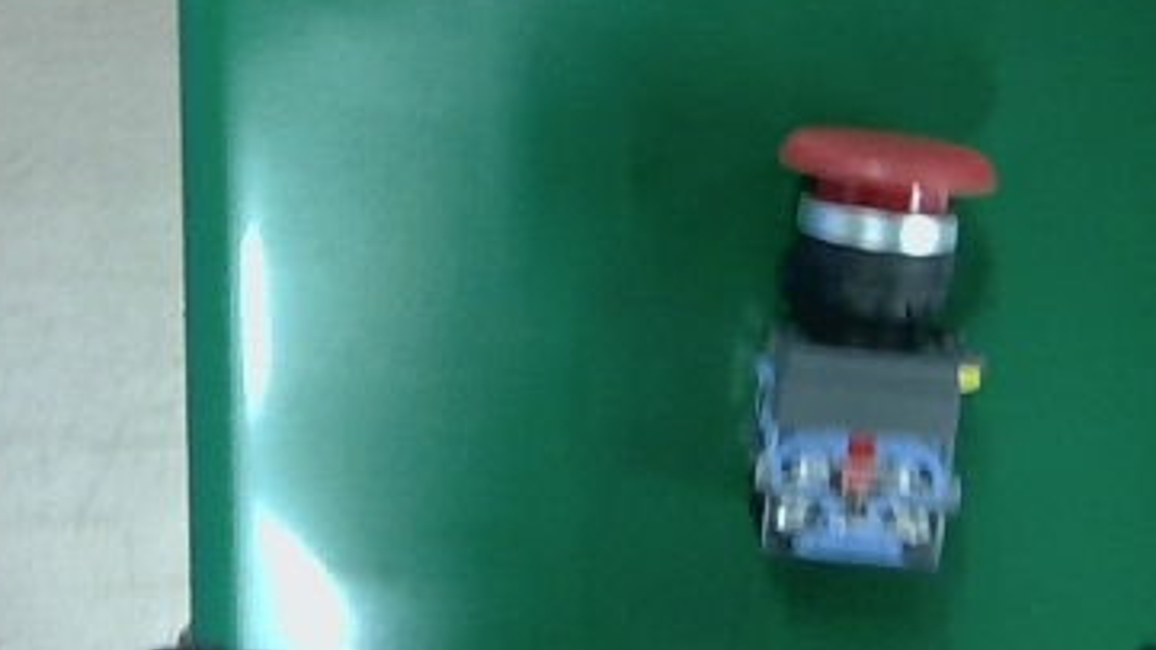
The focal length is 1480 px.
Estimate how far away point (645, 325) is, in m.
0.296
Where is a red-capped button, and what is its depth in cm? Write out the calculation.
Position in the image: (859, 168)
Edges: (783, 153), (994, 189)
Size in pixels = √((994 - 783)² + (189 - 153)²) = 214 px
Actual size ≈ 4.2 cm
Depth = focal length · actual size / size in pixels = 1480 · 4.2 / 214 = 29.0 cm
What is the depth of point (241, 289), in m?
0.295
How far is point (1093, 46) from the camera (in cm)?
29.1
